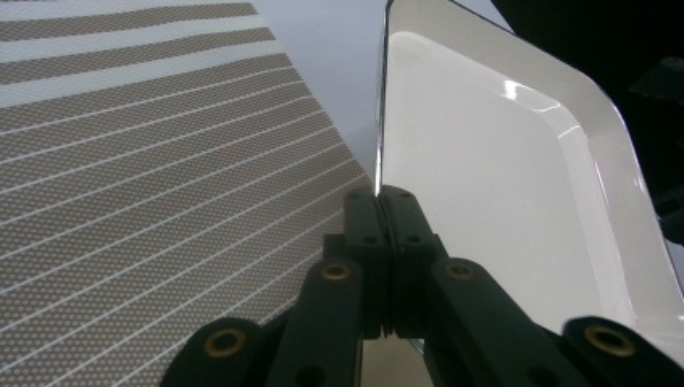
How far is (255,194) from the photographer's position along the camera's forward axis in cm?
19.0

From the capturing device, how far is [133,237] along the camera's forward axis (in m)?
0.155

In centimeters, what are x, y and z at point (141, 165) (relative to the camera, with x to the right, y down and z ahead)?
(-9.8, -1.4, 16.9)

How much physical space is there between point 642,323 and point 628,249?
35 mm

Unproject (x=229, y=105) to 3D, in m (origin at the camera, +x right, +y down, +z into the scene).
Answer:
(-0.066, -0.052, 0.205)

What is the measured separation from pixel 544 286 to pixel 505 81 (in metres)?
0.106

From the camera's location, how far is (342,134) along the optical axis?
23.6 cm

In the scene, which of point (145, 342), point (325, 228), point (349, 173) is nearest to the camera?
point (145, 342)

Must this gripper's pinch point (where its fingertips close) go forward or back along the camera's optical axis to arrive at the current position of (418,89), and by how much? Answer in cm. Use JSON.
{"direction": "forward", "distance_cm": 4.5}

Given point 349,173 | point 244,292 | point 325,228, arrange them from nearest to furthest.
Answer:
point 244,292
point 325,228
point 349,173

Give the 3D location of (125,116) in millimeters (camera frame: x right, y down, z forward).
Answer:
(-109, -38, 175)

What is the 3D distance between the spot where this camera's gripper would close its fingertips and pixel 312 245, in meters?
0.086

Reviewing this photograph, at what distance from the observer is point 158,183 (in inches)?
6.67

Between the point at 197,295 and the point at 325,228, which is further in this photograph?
the point at 325,228

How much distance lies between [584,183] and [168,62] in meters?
0.239

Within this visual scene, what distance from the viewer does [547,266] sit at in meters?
0.164

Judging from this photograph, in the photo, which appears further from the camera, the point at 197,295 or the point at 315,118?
the point at 315,118

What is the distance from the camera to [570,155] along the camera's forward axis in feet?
0.623

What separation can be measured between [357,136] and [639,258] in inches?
6.67

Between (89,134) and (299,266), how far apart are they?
119 mm

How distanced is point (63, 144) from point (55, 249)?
0.160ft

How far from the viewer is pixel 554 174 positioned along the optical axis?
0.182 m

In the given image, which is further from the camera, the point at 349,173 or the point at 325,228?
the point at 349,173

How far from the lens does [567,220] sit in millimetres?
176

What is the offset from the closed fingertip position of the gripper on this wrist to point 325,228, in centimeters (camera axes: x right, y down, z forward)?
(-2.0, 1.2, 8.7)

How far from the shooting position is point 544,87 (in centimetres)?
19.1

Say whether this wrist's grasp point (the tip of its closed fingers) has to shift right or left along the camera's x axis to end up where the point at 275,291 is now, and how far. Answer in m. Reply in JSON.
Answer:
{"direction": "left", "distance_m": 0.043}
